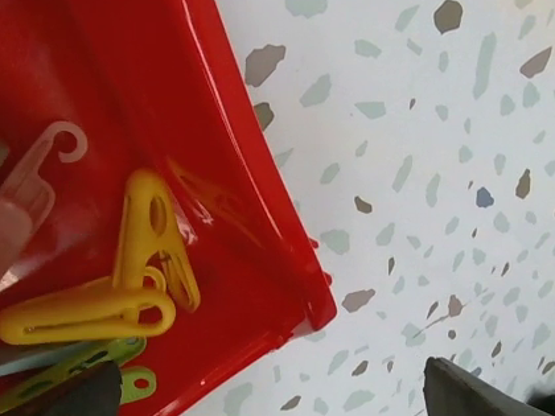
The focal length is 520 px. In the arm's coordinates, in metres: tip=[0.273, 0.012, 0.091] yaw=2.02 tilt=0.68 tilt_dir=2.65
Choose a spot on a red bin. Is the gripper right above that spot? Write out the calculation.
Red bin: pixel (122, 124)
Going straight down, the gripper lands at: (193, 288)
Gap right in the picture ~ -0.012 m
Gap up in the picture ~ 0.057 m
Picture right, in the arm's axes = (cos(yaw), sin(yaw)) = (cos(2.02), sin(2.02)) = (-0.434, 0.901)
Picture up, in the arm's axes = (-sin(yaw), cos(yaw)) = (-0.901, -0.434)
Move = gap right * picture right + gap up * picture up = -0.012 * (-0.434, 0.901) + 0.057 * (-0.901, -0.434) = (-0.046, -0.036) m
Target = tip + move = (0.273, 0.012) + (-0.046, -0.036) = (0.227, -0.024) m
Length of the move = sqrt((-0.046)**2 + (-0.036)**2) = 0.058 m
Lined up (within 0.02 m)? 0.058 >= 0.02, so no
